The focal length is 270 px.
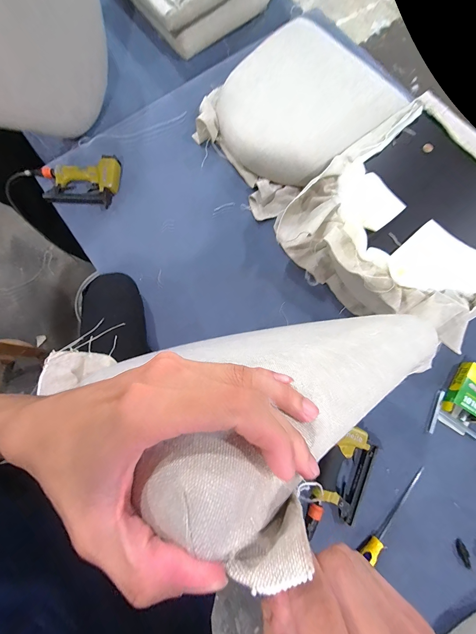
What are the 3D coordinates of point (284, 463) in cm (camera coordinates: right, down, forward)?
(2.1, 6.6, 12.0)

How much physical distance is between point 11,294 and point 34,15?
1.39m

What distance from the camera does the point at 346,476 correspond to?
600 mm

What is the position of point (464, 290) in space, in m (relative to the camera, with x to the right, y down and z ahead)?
(0.445, -0.051, 0.524)

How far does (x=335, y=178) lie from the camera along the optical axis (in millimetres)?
584

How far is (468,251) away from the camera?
0.54 meters

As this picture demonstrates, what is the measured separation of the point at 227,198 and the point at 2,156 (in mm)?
635

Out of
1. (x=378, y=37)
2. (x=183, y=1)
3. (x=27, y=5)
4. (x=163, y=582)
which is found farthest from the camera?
(x=378, y=37)

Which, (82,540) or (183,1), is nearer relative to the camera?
(82,540)

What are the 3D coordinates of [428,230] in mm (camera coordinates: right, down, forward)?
(406, -185, 568)

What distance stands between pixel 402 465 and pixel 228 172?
86.5 cm

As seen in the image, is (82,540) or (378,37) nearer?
(82,540)

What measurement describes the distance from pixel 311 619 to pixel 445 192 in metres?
0.79

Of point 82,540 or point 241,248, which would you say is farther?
point 241,248

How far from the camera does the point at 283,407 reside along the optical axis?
0.497 ft

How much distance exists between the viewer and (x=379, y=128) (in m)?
0.63

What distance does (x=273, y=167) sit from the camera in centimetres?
72.2

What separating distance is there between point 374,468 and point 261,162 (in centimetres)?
81.6

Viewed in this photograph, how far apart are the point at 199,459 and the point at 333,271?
0.66m

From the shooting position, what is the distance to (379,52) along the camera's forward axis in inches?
74.11

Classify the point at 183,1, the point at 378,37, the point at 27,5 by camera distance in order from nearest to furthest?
the point at 27,5, the point at 183,1, the point at 378,37

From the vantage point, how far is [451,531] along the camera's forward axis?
1.918ft

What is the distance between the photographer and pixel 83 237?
73.3 cm
